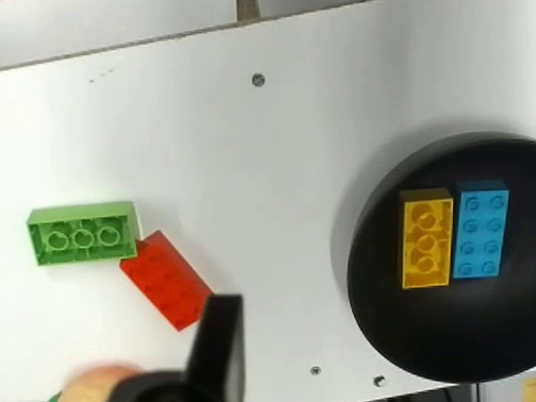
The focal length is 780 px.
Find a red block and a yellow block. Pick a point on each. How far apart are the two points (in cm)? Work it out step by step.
Red block: at (168, 283), depth ≈ 52.0 cm
Yellow block: at (426, 244), depth ≈ 52.4 cm
Offset in the image plane ≈ 17.5 cm
Depth offset = 52.4 − 52.0 = 0.4 cm
Total distance = √(offset in the image plane² + depth offset²) = √(17.5² + 0.4²) = 17.5 cm
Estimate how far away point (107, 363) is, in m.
0.57
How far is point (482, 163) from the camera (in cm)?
48.9
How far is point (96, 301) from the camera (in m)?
0.54
